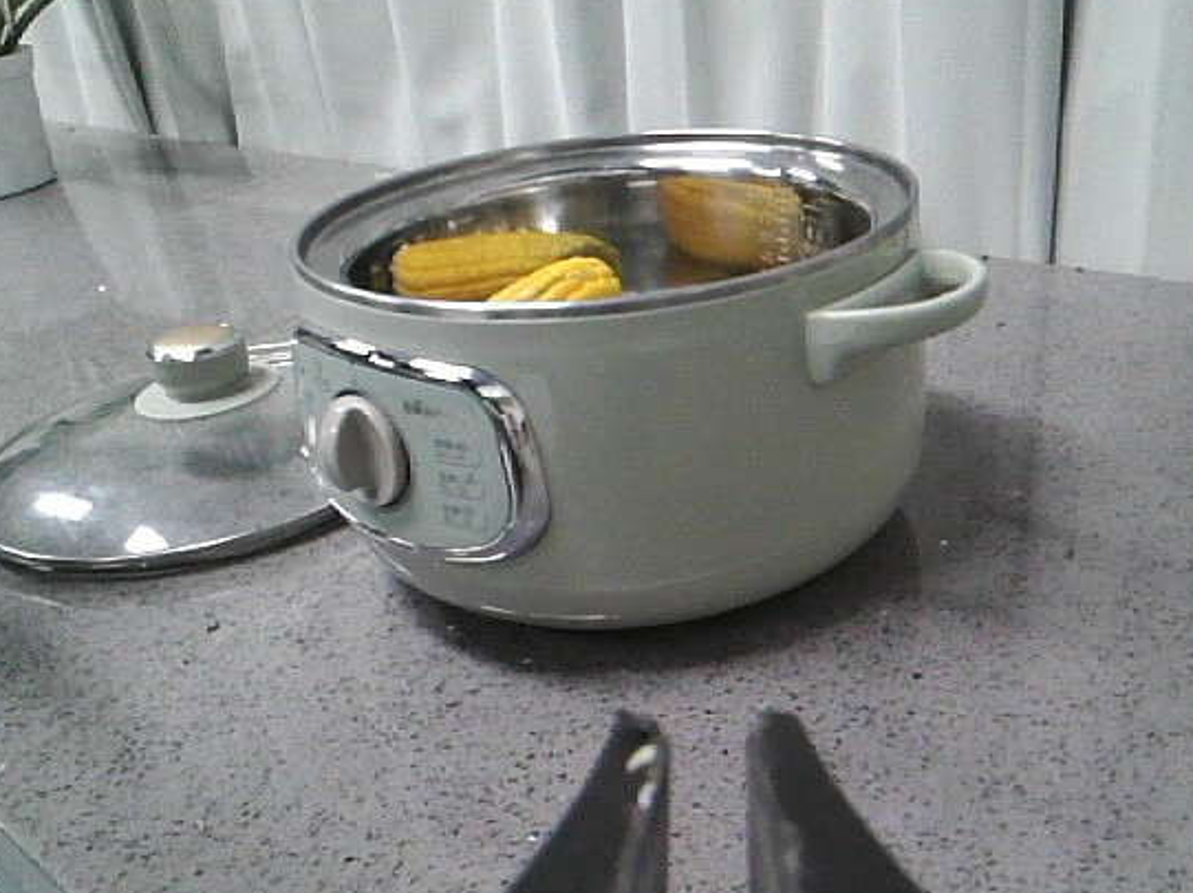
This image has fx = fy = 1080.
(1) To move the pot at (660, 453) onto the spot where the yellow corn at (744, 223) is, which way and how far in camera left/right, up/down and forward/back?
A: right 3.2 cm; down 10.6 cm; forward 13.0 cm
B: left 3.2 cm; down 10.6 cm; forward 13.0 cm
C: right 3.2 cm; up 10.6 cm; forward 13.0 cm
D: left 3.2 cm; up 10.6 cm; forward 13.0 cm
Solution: C: right 3.2 cm; up 10.6 cm; forward 13.0 cm
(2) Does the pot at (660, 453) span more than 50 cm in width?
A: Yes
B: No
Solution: B: No
